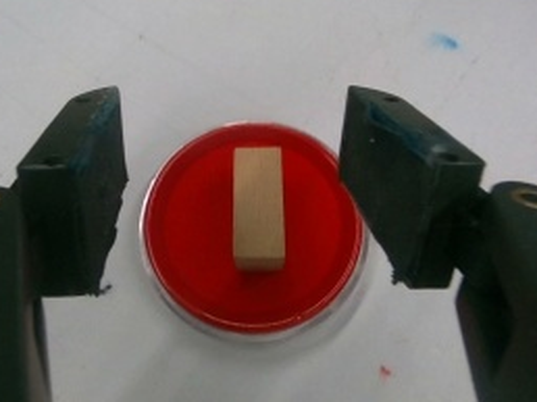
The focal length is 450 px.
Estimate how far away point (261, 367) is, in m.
0.149
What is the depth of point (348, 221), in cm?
15.5
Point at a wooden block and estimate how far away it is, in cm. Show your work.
Position in the image: (261, 244)
Edge pixels: (234, 209), (282, 209)
Apparent size = 282 - 234 = 48 px
Real size ≈ 1.4 cm
Distance from the camera = focal length * real size / apparent size = 450 * 1.4 / 48 = 13.1 cm
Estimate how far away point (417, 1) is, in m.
0.210
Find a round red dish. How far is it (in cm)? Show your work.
Position in the image: (248, 303)
Edge pixels: (210, 132), (288, 327)
Apparent size = sqrt((288 - 210)^2 + (327 - 132)^2) = 210 px
Real size ≈ 7.3 cm
Distance from the camera = focal length * real size / apparent size = 450 * 7.3 / 210 = 15.6 cm
